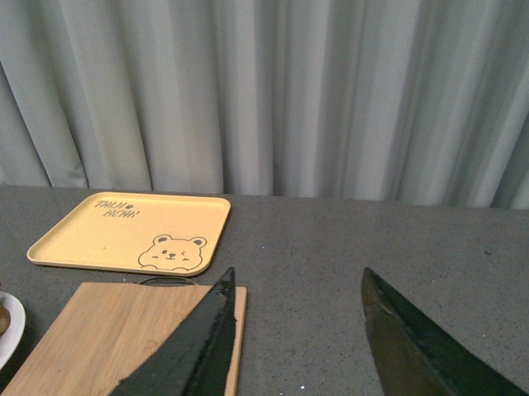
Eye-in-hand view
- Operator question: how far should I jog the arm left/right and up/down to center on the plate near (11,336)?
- Left: 308 mm; down: 262 mm.
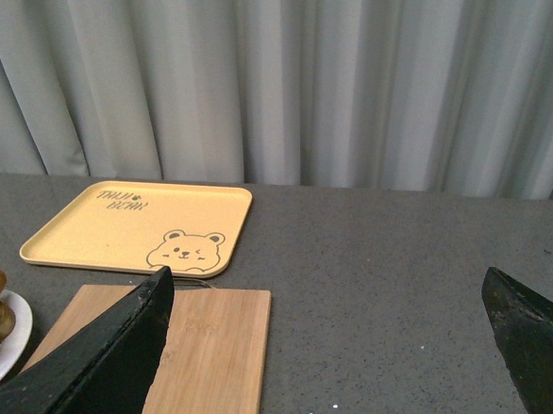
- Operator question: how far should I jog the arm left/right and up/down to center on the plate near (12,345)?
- Left: 301 mm; down: 268 mm.
